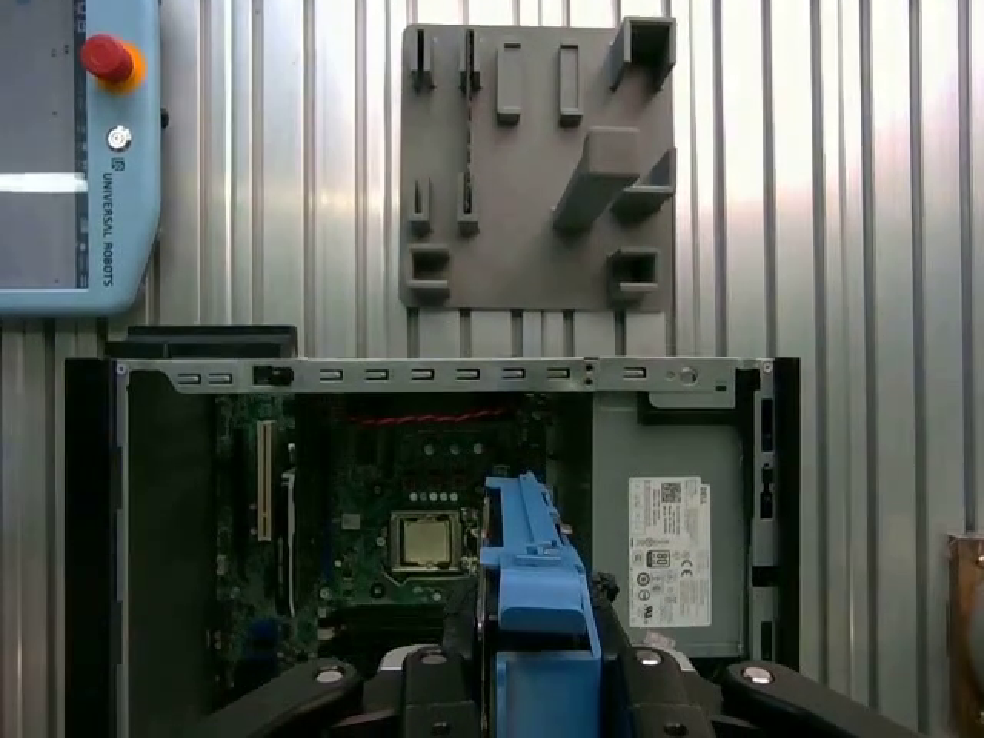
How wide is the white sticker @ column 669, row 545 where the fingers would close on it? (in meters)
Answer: 0.042 meters
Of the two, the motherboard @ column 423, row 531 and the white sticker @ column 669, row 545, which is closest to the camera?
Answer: the white sticker
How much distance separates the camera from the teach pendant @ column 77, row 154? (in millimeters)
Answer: 427 millimeters
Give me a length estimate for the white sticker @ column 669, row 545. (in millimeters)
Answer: 78 millimeters
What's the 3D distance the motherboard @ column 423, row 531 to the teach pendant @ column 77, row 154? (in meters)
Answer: 0.364 meters
